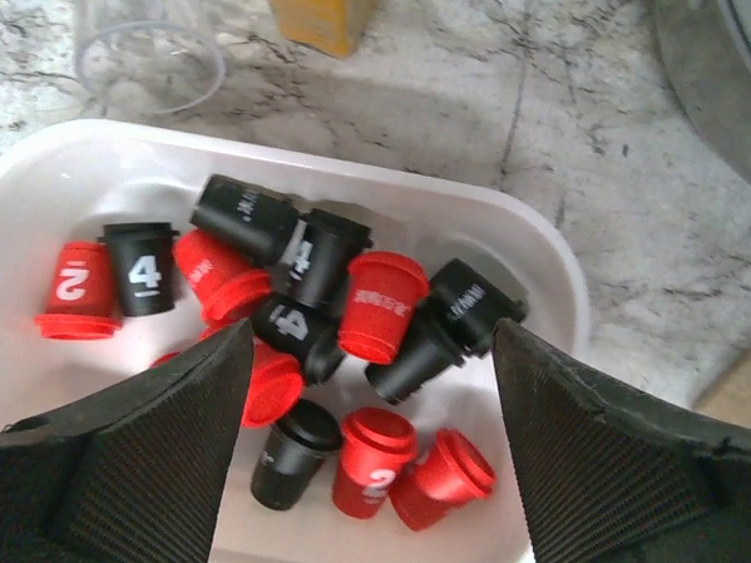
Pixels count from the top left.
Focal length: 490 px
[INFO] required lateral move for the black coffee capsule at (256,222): left
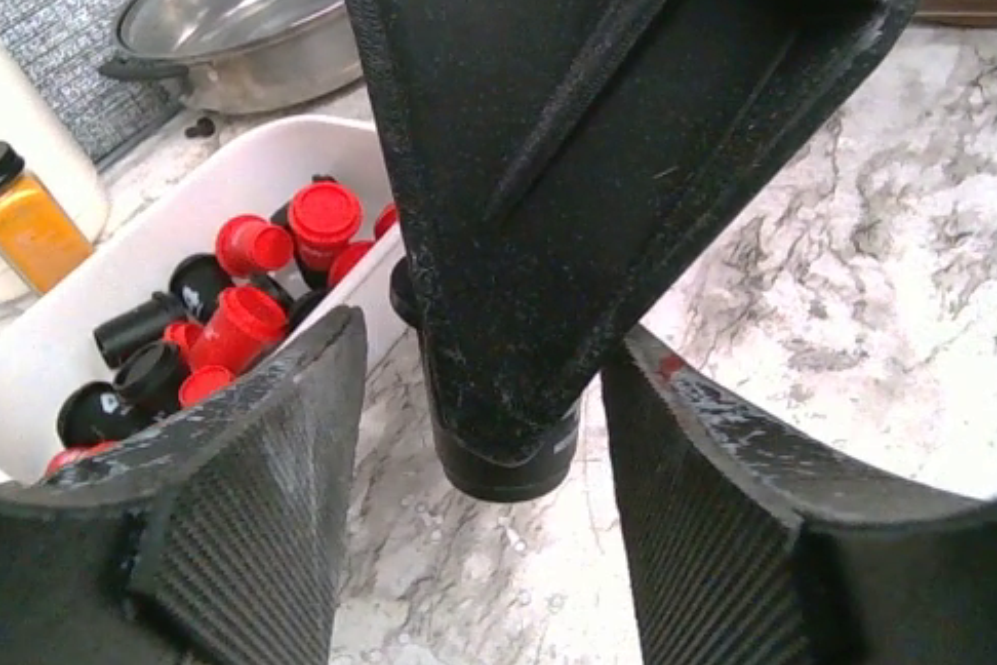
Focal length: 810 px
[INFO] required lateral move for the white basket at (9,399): left
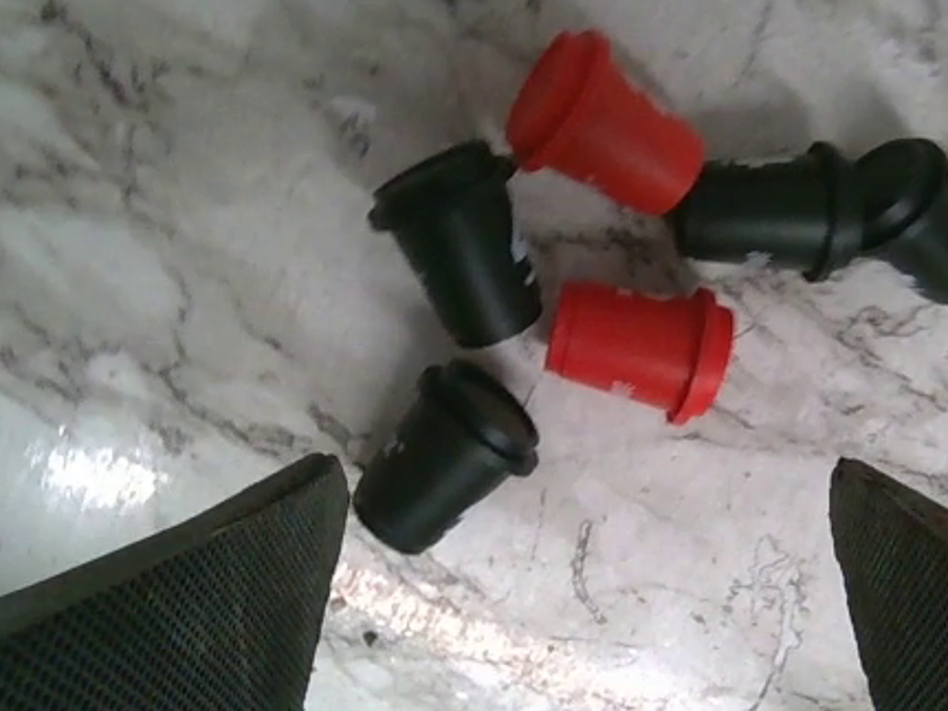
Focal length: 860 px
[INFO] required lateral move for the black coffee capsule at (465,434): left
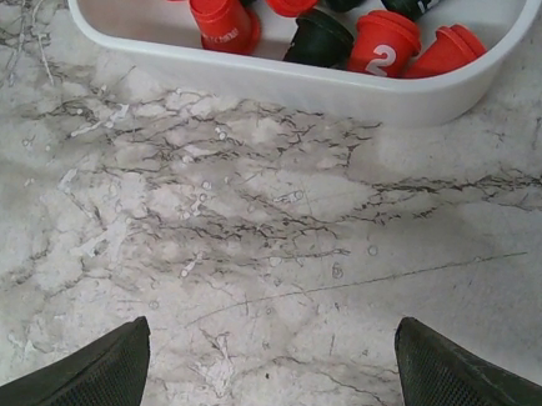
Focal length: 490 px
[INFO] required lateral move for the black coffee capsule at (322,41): right
